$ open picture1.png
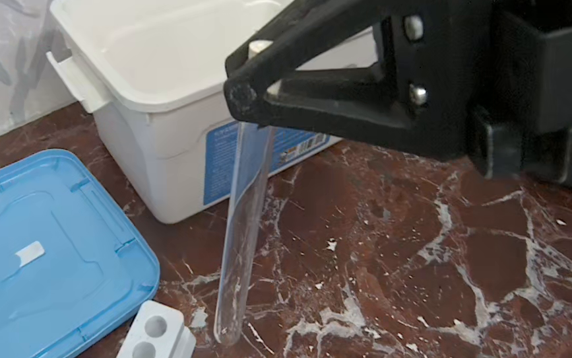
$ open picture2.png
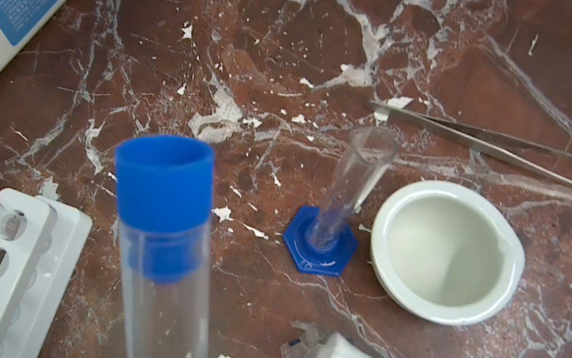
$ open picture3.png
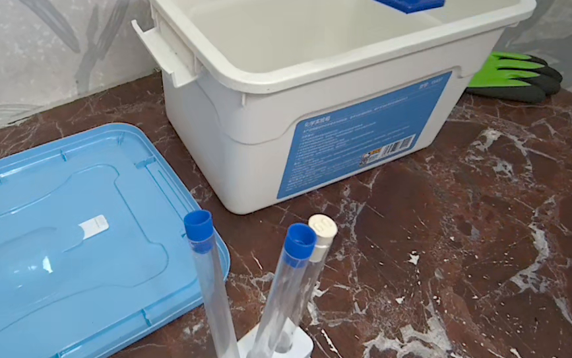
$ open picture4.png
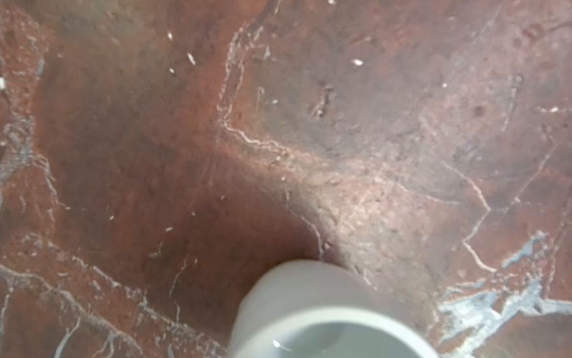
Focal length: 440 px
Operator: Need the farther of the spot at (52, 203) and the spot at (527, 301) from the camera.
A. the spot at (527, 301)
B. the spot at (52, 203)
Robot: A.
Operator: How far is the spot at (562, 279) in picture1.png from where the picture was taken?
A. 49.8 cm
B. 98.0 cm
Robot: A.
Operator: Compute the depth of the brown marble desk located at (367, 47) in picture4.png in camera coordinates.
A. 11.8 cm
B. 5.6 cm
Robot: A.
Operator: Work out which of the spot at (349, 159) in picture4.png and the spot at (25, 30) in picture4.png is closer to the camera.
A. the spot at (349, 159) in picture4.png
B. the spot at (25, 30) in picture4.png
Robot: B.
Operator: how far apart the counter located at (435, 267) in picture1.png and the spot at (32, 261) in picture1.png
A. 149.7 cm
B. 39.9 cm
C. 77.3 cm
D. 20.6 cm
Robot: B.
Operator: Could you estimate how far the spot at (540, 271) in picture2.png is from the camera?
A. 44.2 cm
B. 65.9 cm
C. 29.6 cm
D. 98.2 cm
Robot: C.
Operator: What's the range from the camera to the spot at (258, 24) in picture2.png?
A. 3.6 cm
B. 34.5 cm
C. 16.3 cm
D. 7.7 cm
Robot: B.
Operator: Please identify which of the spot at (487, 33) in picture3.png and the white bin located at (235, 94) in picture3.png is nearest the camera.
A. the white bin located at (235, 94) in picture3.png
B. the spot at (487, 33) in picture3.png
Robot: A.
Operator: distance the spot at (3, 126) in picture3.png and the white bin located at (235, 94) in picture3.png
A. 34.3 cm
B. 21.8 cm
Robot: A.
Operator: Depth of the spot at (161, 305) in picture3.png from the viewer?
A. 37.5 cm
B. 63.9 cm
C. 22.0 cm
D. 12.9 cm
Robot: A.
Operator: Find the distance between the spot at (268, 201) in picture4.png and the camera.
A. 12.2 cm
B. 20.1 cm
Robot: A.
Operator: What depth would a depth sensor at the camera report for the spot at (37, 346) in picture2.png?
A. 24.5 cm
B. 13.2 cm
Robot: A.
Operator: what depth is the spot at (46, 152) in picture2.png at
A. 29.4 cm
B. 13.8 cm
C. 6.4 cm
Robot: A.
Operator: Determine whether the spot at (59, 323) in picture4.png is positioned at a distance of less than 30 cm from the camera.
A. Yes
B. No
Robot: A.
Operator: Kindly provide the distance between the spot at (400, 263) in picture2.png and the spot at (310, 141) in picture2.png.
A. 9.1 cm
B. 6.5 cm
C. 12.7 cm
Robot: A.
